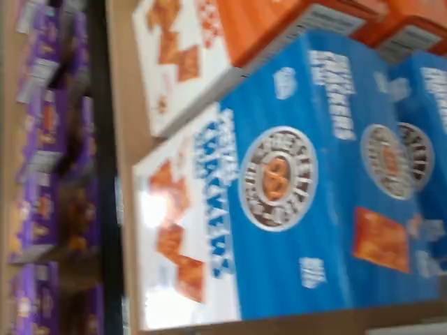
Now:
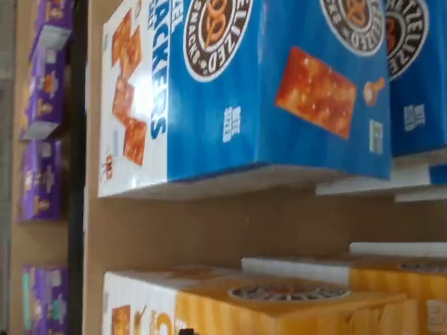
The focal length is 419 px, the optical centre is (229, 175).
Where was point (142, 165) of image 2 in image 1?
[203, 302]
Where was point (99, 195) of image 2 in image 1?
[144, 328]
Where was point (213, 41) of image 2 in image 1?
[276, 198]
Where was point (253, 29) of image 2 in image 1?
[321, 195]
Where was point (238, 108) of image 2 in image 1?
[318, 259]
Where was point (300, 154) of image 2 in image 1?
[381, 295]
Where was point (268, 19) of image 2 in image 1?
[333, 187]
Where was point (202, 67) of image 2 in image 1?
[267, 218]
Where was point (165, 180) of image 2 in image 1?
[238, 318]
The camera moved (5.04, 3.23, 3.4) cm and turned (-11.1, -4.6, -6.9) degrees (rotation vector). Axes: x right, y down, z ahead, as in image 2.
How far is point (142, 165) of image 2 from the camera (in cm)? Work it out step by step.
Match in image 1: (203, 302)
Lens distortion: small
Corrected for the turn = (203, 302) rotated by (11.1, 4.6, 6.9) degrees = (227, 215)
Shift in x = 227 - 142 = 85 px
Pixels from centre = 227 - 229 = -2 px
Depth = (focal length * move right - pixels from centre * move ahead) / shift = (419 * 5.04 - (-2) * 3.4) / 85 = (2111.76 - (-6.8)) / 85 = 2118.56 / 85 = 24.9 cm
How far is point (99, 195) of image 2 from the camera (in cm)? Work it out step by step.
Match in image 1: (144, 328)
Lens distortion: small
Corrected for the turn = (144, 328) rotated by (11.1, 4.6, 6.9) degrees = (170, 231)
Shift in x = 170 - 99 = 71 px
Pixels from centre = 170 - 229 = -59 px
Depth = (focal length * move right - pixels from centre * move ahead) / shift = (419 * 5.04 - (-59) * 3.4) / 71 = (2111.76 - (-200.6)) / 71 = 2312.36 / 71 = 32.6 cm
